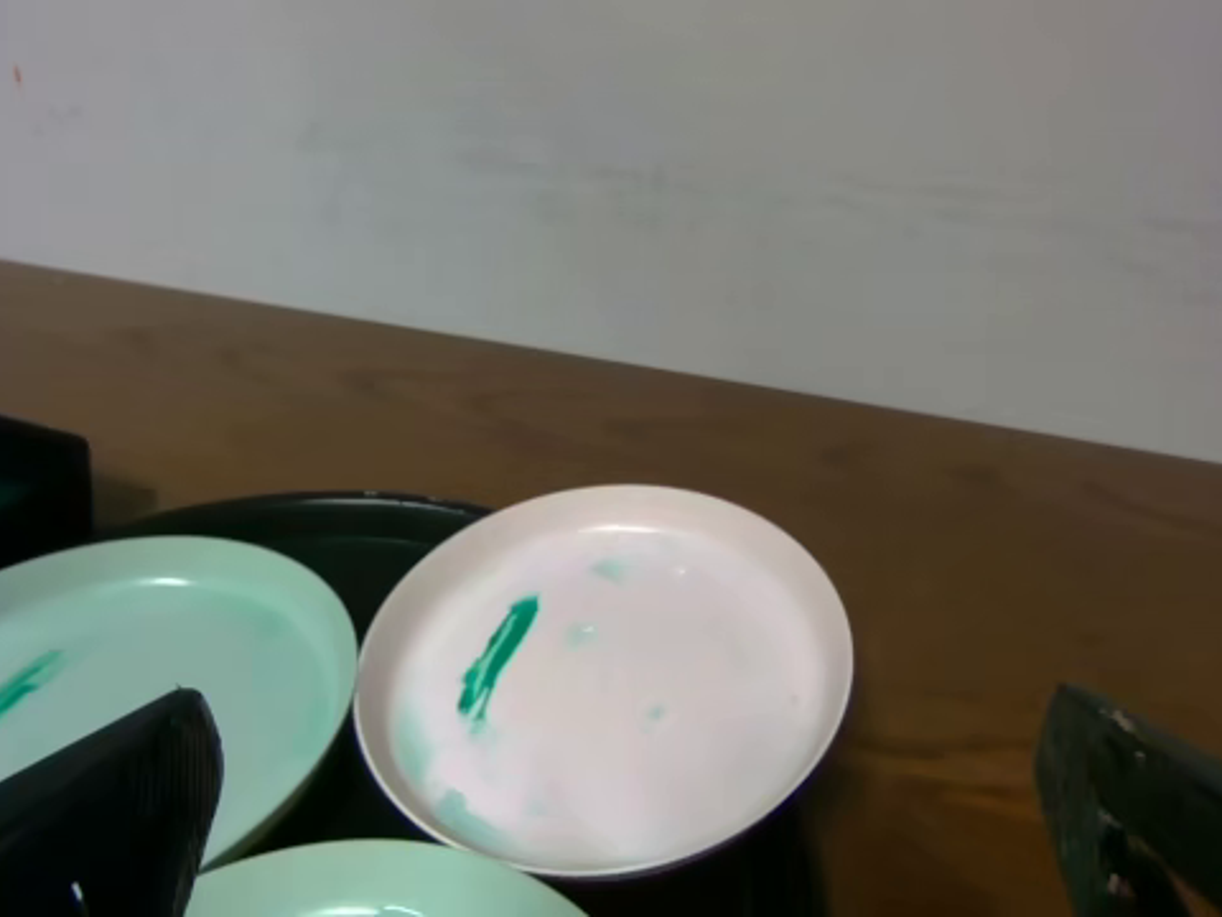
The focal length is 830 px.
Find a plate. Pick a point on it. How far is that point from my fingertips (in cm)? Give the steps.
Where the fingertips would meet: pixel (609, 758), depth ≈ 9.5 cm
Plate: pixel (604, 671), depth ≈ 32.5 cm
Ahead = object depth - fingertip depth = 32.5 - 9.5 = 23.0 cm
Right of the fingertips ≈ -0.2 cm
Down from the fingertips ≈ 5.0 cm
Total distance = √(ahead² + right² + down²) = √(23.0² + (-0.2)² + 5.0²) = 23.5 cm
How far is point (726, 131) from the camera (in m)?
0.55
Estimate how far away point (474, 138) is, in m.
0.59
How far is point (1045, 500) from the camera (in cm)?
50.3
